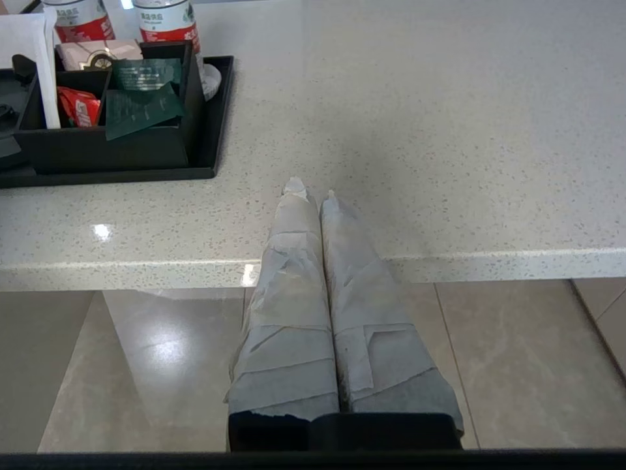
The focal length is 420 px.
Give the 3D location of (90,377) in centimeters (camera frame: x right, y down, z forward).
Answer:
(-65.6, 42.1, 119.1)

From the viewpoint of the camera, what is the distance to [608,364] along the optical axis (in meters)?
1.260

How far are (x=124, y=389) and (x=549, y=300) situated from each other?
1.340 meters

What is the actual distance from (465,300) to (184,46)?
3.973 ft

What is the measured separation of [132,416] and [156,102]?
1.053 metres

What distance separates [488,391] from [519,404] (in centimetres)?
8.0

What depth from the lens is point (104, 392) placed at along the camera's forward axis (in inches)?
46.08

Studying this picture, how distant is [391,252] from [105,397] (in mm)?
1150

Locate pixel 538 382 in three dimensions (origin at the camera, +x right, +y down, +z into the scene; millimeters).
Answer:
(633, 416, 1223)

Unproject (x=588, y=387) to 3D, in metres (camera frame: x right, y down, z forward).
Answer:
(0.763, 0.424, 1.217)

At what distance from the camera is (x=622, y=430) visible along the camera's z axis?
1143 millimetres

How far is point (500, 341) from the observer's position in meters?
1.299

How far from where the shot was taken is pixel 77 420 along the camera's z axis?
1126 mm

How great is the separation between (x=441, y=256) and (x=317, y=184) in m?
0.123

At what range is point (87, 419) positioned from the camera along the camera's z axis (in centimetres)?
112.6

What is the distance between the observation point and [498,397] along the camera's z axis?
1195mm

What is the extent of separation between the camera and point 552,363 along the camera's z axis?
1.261m

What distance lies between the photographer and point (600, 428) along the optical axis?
3.757 ft
